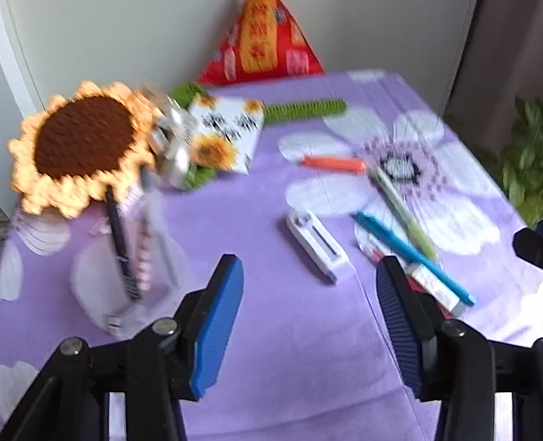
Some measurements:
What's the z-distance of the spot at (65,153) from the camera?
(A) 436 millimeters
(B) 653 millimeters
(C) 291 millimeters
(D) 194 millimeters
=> C
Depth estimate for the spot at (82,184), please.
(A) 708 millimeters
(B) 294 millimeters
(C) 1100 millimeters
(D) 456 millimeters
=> B
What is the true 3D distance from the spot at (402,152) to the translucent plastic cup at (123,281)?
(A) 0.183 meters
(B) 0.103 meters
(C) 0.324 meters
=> C
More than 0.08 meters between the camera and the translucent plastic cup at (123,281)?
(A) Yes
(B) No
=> A
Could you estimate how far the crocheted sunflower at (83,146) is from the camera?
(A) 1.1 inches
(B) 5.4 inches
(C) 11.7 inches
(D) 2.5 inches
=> C
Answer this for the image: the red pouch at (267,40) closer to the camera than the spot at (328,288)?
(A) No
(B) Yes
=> A
